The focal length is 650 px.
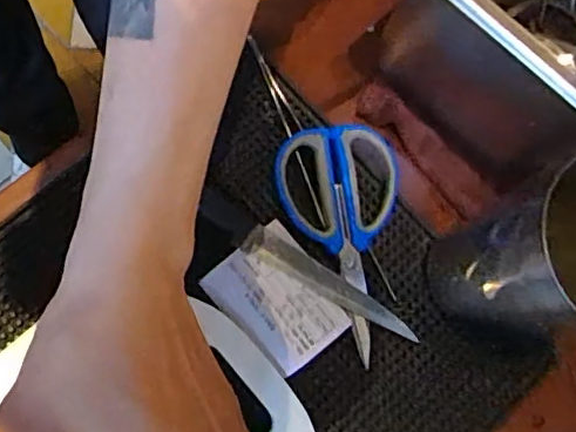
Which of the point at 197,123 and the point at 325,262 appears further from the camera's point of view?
the point at 325,262

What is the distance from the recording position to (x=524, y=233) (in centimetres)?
42.9

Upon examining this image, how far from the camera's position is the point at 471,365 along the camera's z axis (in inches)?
17.32

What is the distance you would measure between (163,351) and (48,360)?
0.145ft

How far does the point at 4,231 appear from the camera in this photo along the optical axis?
1.310ft

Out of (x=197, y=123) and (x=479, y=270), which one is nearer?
(x=197, y=123)

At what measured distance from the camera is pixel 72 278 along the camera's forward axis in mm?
247

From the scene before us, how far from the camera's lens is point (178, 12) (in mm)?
229

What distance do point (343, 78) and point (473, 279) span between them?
0.162 m

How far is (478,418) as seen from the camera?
439mm

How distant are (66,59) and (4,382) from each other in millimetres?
895

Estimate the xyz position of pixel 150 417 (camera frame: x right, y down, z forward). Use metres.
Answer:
(-0.051, 0.073, 0.240)

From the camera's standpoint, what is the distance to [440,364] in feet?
1.438

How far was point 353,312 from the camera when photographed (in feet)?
1.408

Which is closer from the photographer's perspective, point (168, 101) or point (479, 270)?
point (168, 101)

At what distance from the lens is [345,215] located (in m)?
0.433

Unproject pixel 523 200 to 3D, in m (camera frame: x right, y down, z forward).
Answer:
(0.136, -0.011, 0.422)

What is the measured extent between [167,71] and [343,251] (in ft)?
0.740

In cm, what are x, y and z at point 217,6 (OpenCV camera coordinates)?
(-2.6, -7.8, 23.7)

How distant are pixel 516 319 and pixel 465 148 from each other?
111 millimetres

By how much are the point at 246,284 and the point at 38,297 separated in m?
0.132
